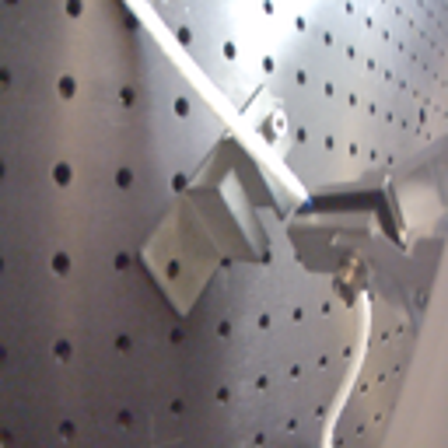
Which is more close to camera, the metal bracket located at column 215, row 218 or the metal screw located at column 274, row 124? metal bracket
